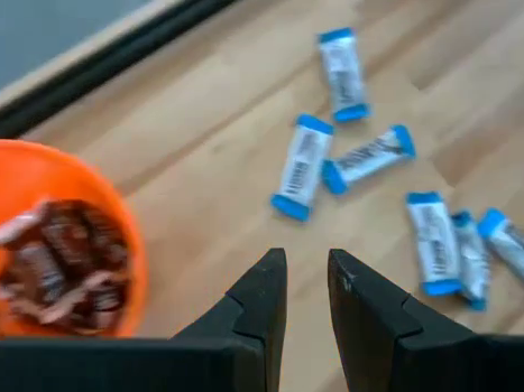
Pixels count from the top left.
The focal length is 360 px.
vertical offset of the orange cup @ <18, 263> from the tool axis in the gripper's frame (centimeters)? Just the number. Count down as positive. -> 7.3
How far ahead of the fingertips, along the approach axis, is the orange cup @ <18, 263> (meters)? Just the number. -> 0.131
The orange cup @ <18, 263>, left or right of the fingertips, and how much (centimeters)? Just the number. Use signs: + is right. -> -19.7
